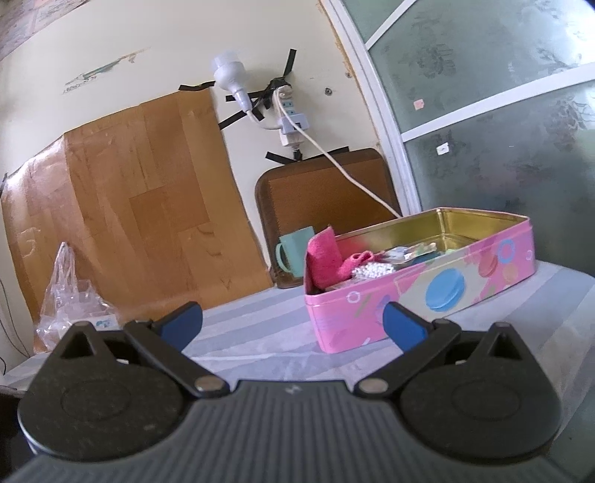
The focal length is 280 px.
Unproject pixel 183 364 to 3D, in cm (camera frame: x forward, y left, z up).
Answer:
(6.4, 2.9, -3.3)

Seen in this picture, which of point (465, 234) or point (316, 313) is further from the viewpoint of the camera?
point (465, 234)

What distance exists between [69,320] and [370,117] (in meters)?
0.945

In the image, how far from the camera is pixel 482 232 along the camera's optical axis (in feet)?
1.326

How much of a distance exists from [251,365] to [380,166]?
2.043ft

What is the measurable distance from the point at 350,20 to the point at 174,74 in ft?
1.709

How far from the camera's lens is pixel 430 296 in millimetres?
272

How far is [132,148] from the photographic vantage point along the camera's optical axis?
1.903ft

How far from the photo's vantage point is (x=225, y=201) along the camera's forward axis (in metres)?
0.663

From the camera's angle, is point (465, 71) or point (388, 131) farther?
point (388, 131)

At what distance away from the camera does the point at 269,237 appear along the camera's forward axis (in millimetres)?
679

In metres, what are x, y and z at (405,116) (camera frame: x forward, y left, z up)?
(0.615, -0.285, 0.313)

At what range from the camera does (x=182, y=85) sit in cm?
61.4

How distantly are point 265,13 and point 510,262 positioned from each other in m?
0.889

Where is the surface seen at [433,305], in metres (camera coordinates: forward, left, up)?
(0.274, -0.156, -0.073)

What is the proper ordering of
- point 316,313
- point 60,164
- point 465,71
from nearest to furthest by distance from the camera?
point 316,313 → point 465,71 → point 60,164

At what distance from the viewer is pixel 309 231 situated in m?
0.634

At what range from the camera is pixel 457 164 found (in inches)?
20.12

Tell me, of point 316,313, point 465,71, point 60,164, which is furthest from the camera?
point 60,164

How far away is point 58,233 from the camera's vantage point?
0.557 meters

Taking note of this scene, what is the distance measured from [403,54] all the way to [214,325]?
0.717 metres

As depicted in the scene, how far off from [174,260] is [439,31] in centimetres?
79.0
